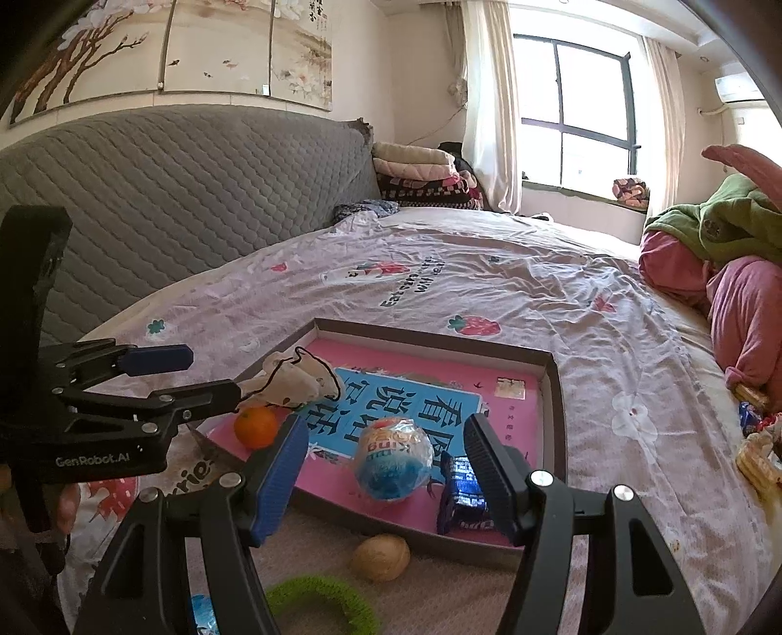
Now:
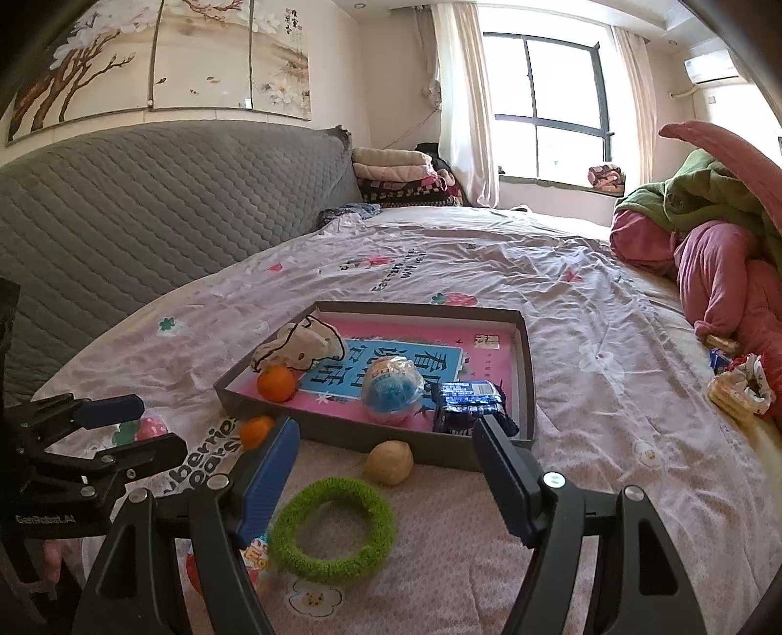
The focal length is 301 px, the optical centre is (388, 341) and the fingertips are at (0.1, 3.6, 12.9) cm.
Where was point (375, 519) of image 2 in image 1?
[357, 632]
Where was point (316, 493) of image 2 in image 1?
[288, 594]
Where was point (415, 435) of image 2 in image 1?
[414, 533]
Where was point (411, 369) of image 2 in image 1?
[418, 441]
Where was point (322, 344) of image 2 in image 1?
[311, 387]
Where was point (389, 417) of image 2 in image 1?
[386, 502]
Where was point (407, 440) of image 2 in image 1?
[405, 536]
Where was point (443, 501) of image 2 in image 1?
[439, 608]
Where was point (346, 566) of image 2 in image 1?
out of view
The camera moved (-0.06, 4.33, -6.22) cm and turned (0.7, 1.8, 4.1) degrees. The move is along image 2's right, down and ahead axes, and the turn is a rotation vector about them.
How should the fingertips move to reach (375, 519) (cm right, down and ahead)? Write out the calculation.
Same point in image 1: (357, 632)
Lens distortion: too large to triangulate
Estimated depth ≈ 15.8 cm
Right of the camera ≈ -0.8 cm
Down from the camera ≈ 10.7 cm
Offset = (right, down, depth) − fingertips = (-0.8, 10.7, 15.8) − (0.1, 3.6, 12.9) = (-0.9, 7.1, 2.9) cm
Would closing now pinch that exact spot? no
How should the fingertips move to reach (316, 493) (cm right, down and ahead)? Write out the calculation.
Same point in image 1: (288, 594)
Lens distortion: too large to triangulate
Estimated depth ≈ 16.8 cm
Right of the camera ≈ -4.5 cm
Down from the camera ≈ 9.5 cm
Offset = (right, down, depth) − fingertips = (-4.5, 9.5, 16.8) − (0.1, 3.6, 12.9) = (-4.6, 5.9, 3.9) cm
Would closing now pinch that exact spot? no
